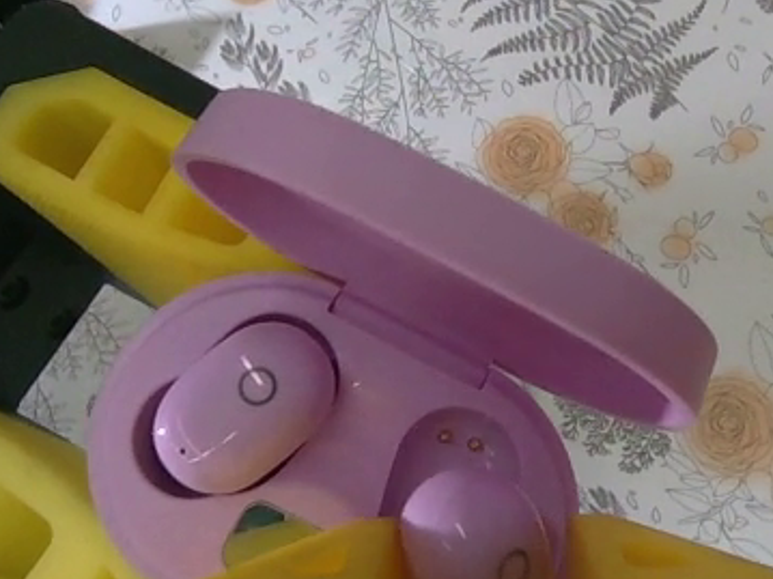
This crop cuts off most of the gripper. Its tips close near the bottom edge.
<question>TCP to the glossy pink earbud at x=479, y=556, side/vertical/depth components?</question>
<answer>Travel 0.1 centimeters left, 0.8 centimeters up and 0.8 centimeters back.</answer>
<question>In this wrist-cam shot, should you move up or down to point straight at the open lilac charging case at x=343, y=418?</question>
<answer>Up, toward the open lilac charging case at x=343, y=418.</answer>
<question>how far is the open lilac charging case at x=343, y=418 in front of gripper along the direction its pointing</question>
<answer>It's 1.2 centimeters.</answer>
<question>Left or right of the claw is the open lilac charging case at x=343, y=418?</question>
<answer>That's left.</answer>
